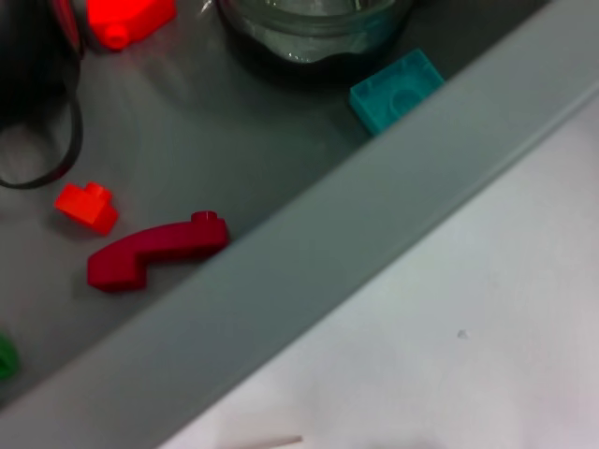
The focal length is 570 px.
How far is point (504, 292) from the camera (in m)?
0.21
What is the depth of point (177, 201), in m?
0.22
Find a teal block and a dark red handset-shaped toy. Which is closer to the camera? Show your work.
Teal block: at (395, 89), depth ≈ 22.5 cm
Dark red handset-shaped toy: at (153, 252), depth ≈ 19.9 cm
Comparison: 19.9 < 22.5
Closer to the camera: dark red handset-shaped toy
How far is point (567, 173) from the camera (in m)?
0.22
